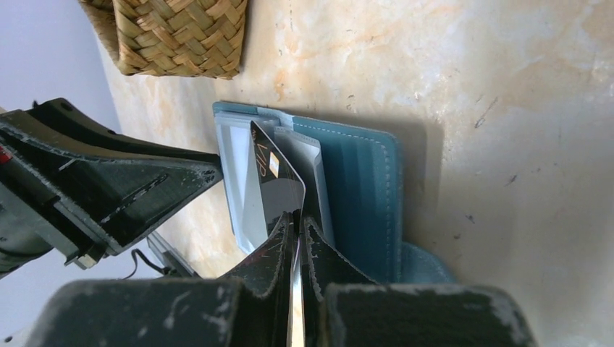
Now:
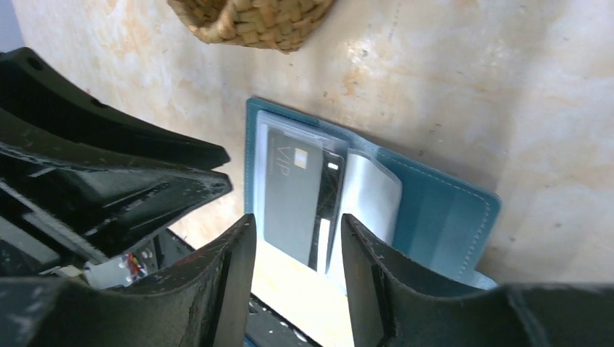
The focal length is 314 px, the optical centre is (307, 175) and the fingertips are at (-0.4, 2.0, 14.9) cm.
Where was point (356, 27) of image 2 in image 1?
[269, 31]
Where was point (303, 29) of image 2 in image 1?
[219, 47]
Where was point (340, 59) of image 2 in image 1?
[268, 68]
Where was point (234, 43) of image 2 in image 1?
[155, 72]
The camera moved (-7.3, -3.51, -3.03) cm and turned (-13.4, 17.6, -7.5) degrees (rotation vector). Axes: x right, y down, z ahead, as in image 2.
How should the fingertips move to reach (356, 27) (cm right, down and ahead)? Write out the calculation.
In image 1: (269, 31)
Lens distortion: small
With the camera's turn undone = (269, 31) rotated by (13.4, -17.6, 7.5) degrees = (179, -102)
Parallax in x = 179 - 356 = -177 px
Pixels from centre = 179 - 307 = -128 px
Depth = (focal length × move right - pixels from centre × move ahead) / parallax = (314 × (-7.3) - (-128) × (-3.03)) / (-177) = (-2292.2 - 387.84) / (-177) = -2680.04 / (-177) = 15.1 cm
Right of the camera = (x - centre x) × depth / focal length = (356 - 307) × 15.1 / 314 = 2.4 cm
Down from the camera = (y - centre y) × depth / focal length = (27 - 175) × 15.1 / 314 = -7.1 cm
From the fingertips = (right, down, depth) - fingertips = (2.4, -7.1, 15.1) - (-0.4, 2.0, 14.9) = (2.8, -9.1, 0.2) cm
Is that point where the fingertips would close? no
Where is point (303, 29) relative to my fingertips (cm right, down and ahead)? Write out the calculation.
In image 1: (219, 47)
Lens distortion: small
With the camera's turn undone = (219, 47) rotated by (13.4, -17.6, 7.5) degrees = (106, -102)
Parallax in x = 106 - 303 = -197 px
Pixels from centre = 106 - 307 = -201 px
Depth = (focal length × move right - pixels from centre × move ahead) / parallax = (314 × (-7.3) - (-201) × (-3.03)) / (-197) = (-2292.2 - 609.03) / (-197) = -2901.23 / (-197) = 14.7 cm
Right of the camera = (x - centre x) × depth / focal length = (303 - 307) × 14.7 / 314 = -0.2 cm
Down from the camera = (y - centre y) × depth / focal length = (29 - 175) × 14.7 / 314 = -6.8 cm
From the fingertips = (right, down, depth) - fingertips = (-0.2, -6.8, 14.7) - (-0.4, 2.0, 14.9) = (0.2, -8.8, -0.2) cm
Is that point where the fingertips would close? no
